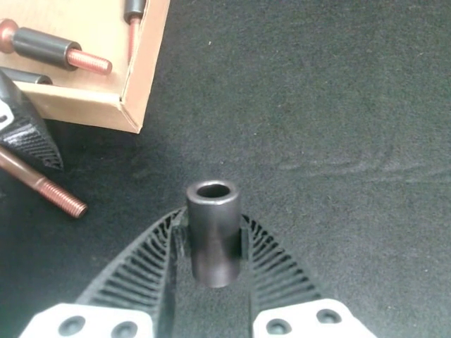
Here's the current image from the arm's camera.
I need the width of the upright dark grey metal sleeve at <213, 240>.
Close to 20 mm.
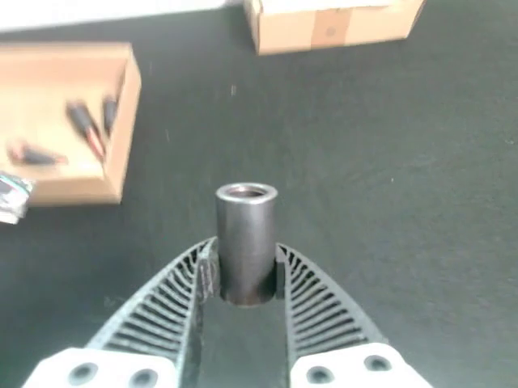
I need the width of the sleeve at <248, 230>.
Close to 19 mm.
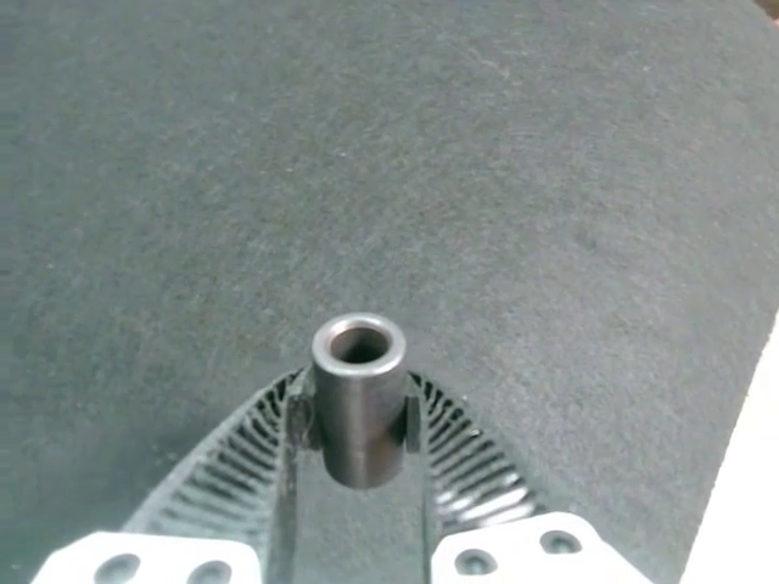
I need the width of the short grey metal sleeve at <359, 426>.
Close to 19 mm.
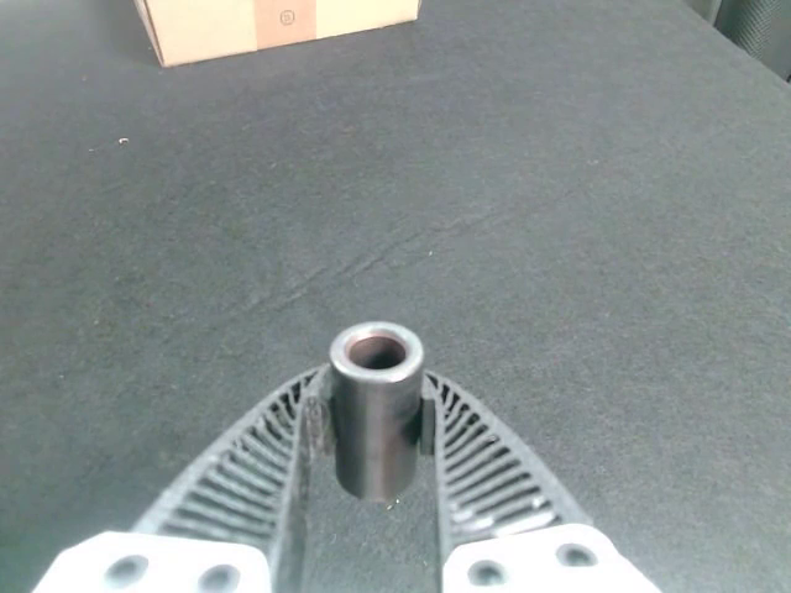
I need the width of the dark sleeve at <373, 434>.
Close to 19 mm.
